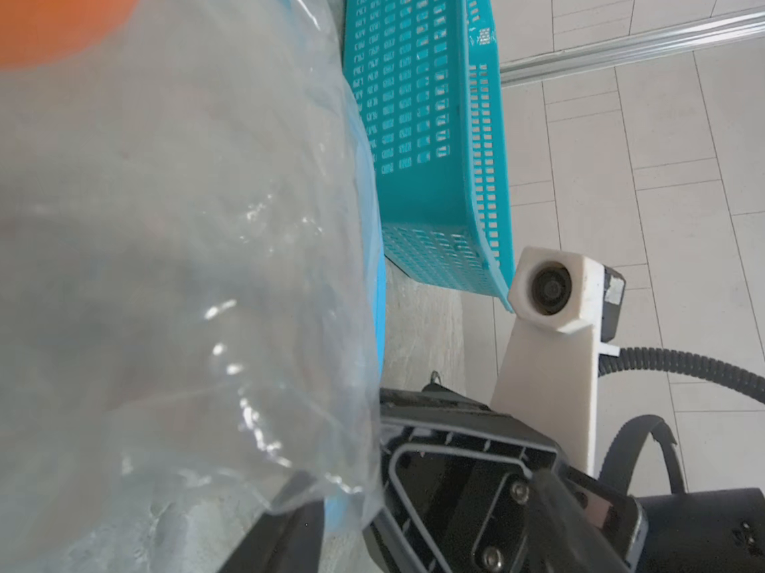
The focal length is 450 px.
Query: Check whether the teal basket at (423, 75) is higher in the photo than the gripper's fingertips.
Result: yes
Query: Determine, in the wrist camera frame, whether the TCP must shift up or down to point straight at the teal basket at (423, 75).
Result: up
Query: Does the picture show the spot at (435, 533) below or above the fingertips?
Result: below
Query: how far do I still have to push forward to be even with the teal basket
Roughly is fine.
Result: 25 centimeters
